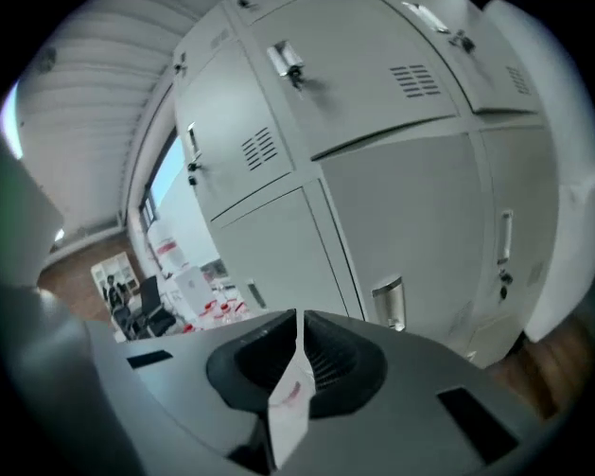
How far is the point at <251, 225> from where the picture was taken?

Roughly 0.320 m.

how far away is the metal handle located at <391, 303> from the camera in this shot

Roughly 0.261 m.

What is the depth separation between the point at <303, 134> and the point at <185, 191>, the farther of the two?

Roughly 1.410 m.

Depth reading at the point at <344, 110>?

Roughly 0.183 m.

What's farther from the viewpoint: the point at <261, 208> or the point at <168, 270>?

The point at <168, 270>.

